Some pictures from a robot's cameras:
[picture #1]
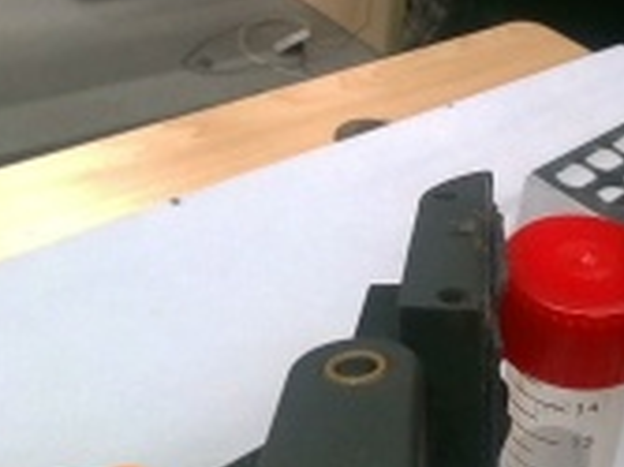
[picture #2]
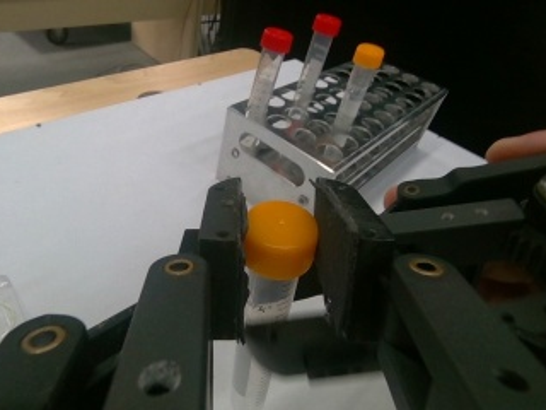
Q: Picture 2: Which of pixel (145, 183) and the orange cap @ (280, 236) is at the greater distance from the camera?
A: Pixel (145, 183).
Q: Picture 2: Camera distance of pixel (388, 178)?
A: 0.398 metres.
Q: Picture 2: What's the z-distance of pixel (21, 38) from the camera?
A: 1.922 metres.
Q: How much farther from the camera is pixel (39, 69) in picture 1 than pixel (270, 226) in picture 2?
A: 1.872 metres.
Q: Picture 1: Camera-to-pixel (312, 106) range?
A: 0.581 metres.
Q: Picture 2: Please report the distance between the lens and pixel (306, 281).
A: 0.121 metres.
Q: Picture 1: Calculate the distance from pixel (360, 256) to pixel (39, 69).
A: 1.695 metres.
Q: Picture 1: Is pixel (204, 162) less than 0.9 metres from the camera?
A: Yes.
